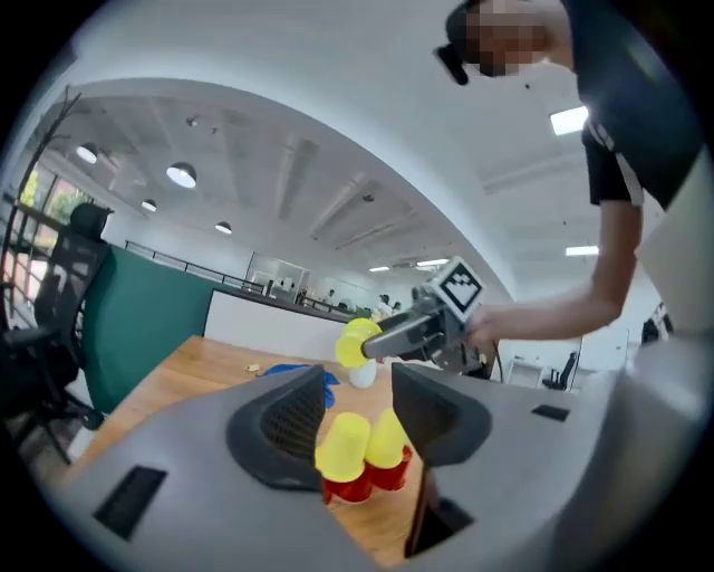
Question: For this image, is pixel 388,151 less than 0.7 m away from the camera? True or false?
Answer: False

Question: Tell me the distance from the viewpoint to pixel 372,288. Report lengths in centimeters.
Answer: Roughly 603.3 cm from the viewpoint.

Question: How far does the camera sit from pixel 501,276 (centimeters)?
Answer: The depth is 245.6 cm.

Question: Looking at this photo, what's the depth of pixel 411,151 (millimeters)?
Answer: About 1267 mm.

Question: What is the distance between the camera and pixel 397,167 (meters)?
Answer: 1.148 m or so.

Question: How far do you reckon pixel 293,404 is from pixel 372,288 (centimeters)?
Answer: They're about 598.4 cm apart.

